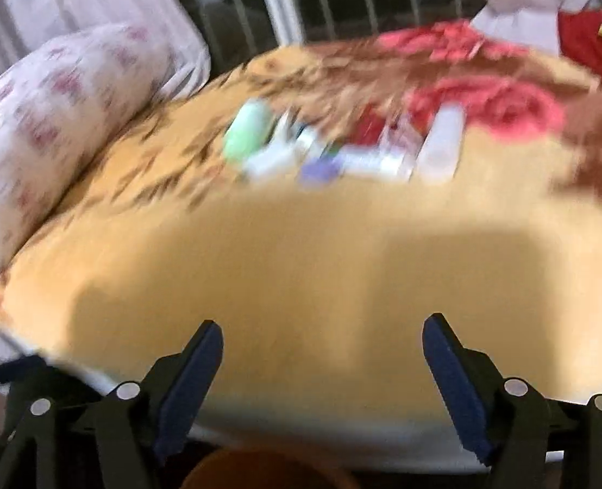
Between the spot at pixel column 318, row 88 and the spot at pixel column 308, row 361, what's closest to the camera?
Looks like the spot at pixel column 308, row 361.
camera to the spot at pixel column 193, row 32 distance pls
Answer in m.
Estimated at 0.651 m.
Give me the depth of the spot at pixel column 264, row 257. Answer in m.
Roughly 0.207 m from the viewpoint.
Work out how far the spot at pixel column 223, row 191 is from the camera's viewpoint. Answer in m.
Depth: 0.326 m.
